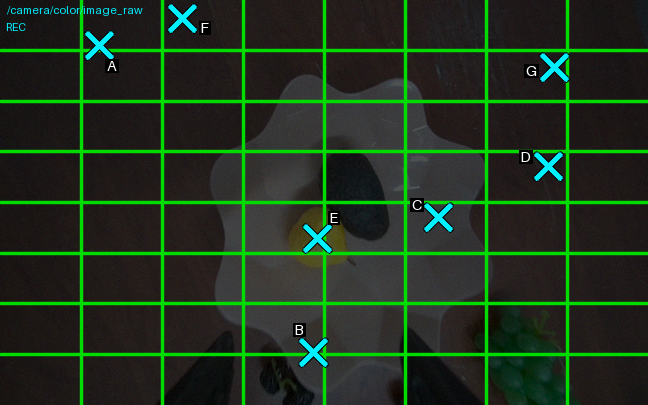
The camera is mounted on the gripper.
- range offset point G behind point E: 11.5cm
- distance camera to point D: 30.5cm
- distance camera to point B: 20.0cm
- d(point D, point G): 13.0cm
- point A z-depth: 23.3cm
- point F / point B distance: 34.5cm
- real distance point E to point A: 29.0cm
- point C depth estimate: 24.4cm
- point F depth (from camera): 24.5cm
